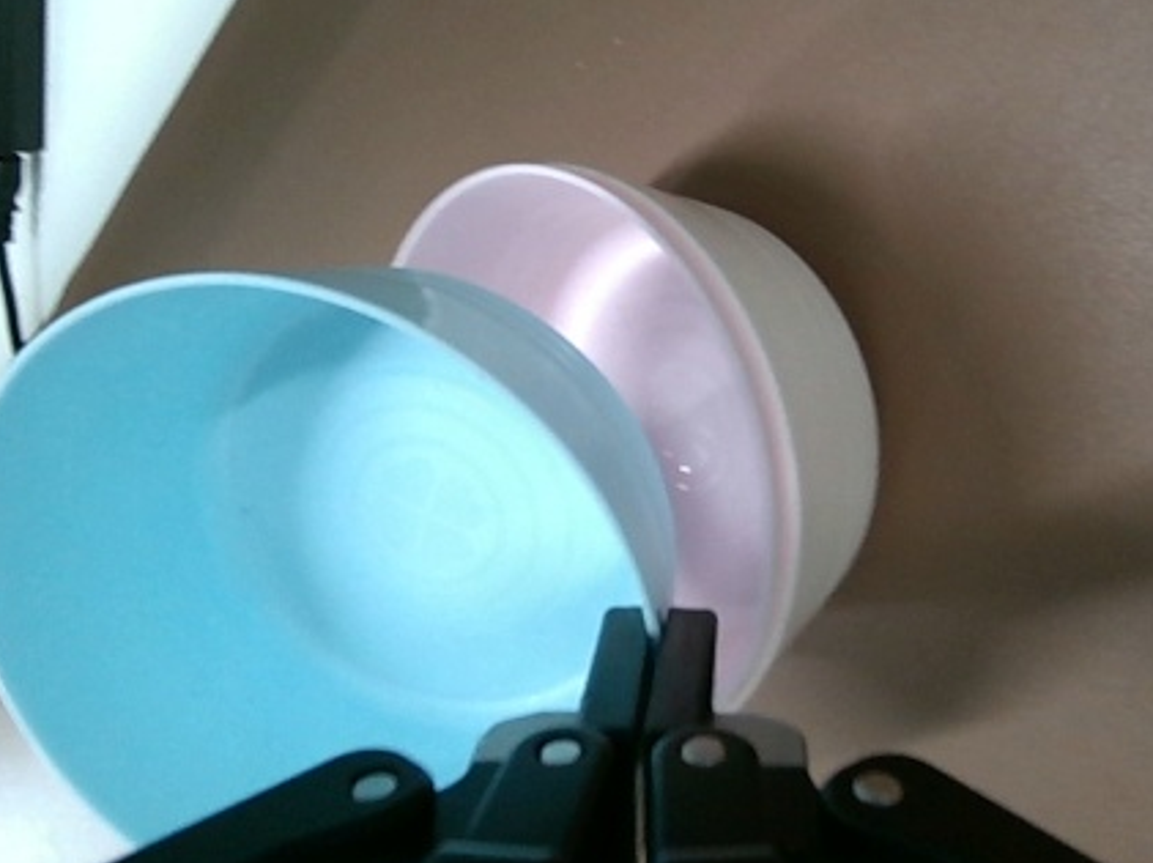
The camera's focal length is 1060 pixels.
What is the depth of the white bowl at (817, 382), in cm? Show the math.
Physical span ≈ 11.0 cm
Edge pixels: (529, 165), (840, 582)
Span in the image = √((840 - 529)² + (582 - 165)²) = 520 px
Depth = focal length · physical span / span in the image = 1060 · 11.0 / 520 = 22.4 cm
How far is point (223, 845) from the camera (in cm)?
10.1
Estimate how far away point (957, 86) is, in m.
0.20
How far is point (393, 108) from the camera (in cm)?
32.8
